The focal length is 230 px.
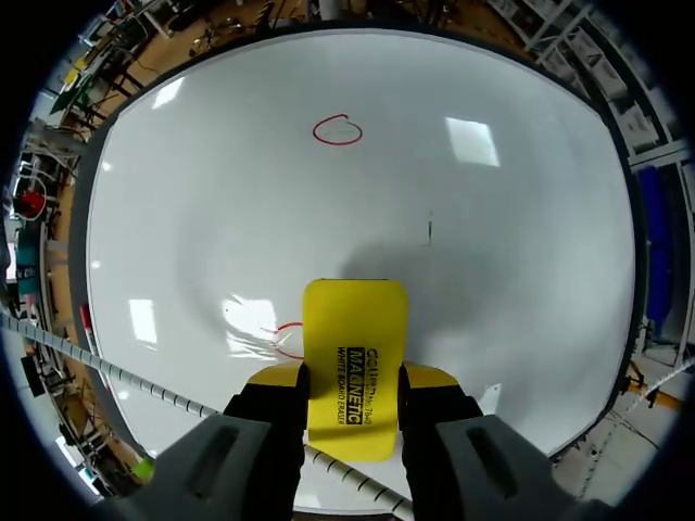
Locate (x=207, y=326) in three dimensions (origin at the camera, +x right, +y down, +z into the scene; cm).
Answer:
(-12.0, 5.0, 15.7)

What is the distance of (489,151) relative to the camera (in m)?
0.155

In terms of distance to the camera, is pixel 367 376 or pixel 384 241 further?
pixel 384 241

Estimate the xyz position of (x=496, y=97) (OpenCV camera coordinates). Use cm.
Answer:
(14.9, -17.5, 15.3)

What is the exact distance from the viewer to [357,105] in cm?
15.4

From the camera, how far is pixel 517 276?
156mm

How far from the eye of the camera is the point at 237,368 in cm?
15.7

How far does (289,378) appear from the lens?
0.081 metres

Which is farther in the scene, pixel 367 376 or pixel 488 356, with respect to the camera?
pixel 488 356

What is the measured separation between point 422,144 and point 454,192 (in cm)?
4.5

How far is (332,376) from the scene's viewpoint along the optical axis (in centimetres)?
9.2

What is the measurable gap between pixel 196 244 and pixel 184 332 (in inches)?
3.15

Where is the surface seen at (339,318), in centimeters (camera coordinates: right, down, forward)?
(-0.6, 2.2, 9.4)

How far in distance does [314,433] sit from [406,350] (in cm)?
9.3

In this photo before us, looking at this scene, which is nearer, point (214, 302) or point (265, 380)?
point (265, 380)

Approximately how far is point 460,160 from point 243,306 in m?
0.204

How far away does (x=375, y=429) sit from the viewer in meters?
0.089

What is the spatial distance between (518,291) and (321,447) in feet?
0.603

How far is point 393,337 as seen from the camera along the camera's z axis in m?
0.094

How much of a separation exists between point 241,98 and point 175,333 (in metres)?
0.229

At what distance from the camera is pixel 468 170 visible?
0.155 metres
